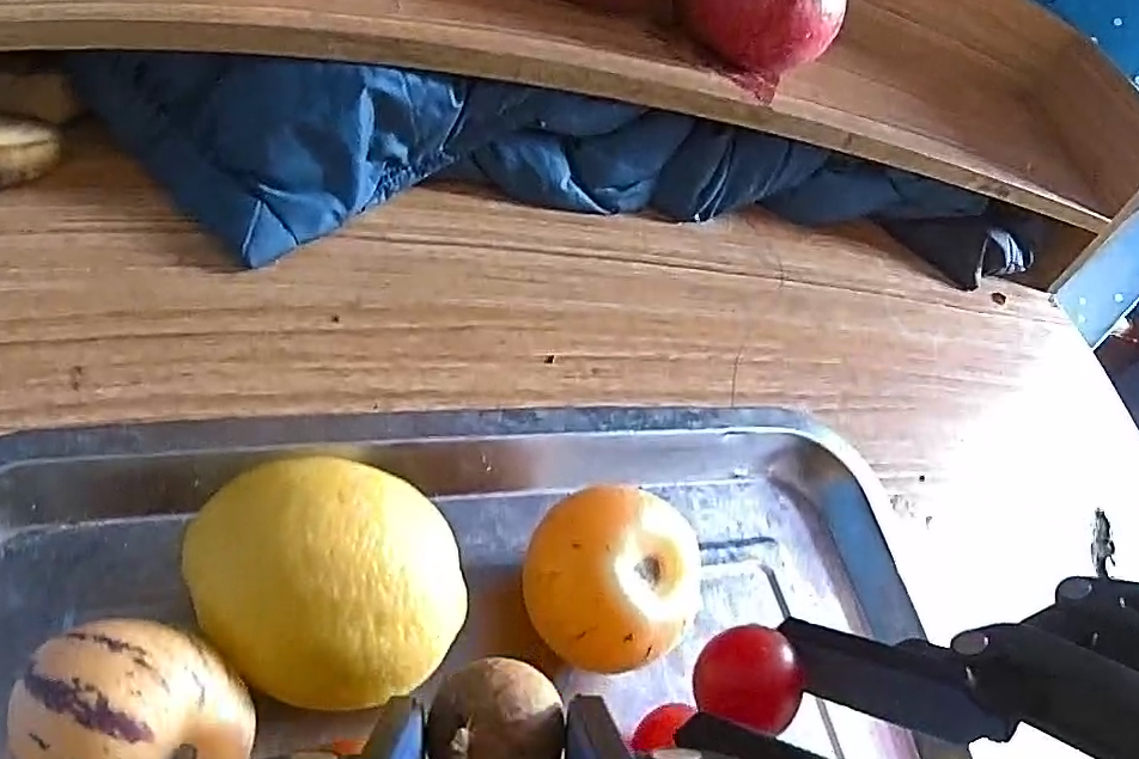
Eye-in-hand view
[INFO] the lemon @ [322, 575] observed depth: 17.7 centimetres
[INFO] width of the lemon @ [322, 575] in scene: 5.9 centimetres
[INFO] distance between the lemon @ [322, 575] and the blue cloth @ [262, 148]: 17.0 centimetres
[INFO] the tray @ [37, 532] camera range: 21.0 centimetres
